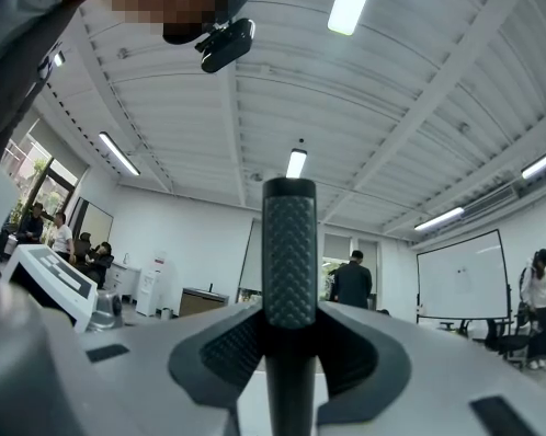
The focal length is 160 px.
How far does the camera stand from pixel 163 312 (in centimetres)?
254.2

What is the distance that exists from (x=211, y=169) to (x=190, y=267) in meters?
2.055

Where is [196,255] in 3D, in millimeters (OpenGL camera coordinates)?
(-1632, -798, -3379)

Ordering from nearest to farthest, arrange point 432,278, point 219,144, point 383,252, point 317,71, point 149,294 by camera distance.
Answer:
point 317,71 < point 432,278 < point 219,144 < point 149,294 < point 383,252

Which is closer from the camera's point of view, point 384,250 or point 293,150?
point 293,150

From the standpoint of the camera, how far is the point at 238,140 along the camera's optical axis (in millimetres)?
2080

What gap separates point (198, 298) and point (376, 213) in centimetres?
390.3

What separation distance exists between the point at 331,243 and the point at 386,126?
2.893m

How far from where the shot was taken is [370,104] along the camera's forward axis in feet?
4.333

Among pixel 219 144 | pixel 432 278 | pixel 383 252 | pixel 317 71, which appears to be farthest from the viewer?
pixel 383 252

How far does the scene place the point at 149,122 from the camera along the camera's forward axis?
2023mm

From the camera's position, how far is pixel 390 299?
3.192 meters

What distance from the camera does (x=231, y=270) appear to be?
3.387 metres

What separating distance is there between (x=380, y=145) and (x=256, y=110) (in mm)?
1588

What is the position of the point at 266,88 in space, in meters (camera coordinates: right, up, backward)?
(-0.091, 1.318, -1.436)

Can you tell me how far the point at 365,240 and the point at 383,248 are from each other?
51.0 cm

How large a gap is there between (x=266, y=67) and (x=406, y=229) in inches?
179.88

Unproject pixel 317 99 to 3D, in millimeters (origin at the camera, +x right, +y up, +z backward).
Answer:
(427, 1223, -1436)

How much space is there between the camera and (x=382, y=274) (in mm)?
3417

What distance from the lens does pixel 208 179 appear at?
3.236 metres

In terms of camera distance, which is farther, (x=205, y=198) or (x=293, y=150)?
(x=205, y=198)

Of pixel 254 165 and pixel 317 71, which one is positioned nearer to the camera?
pixel 317 71

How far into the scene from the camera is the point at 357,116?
1492mm
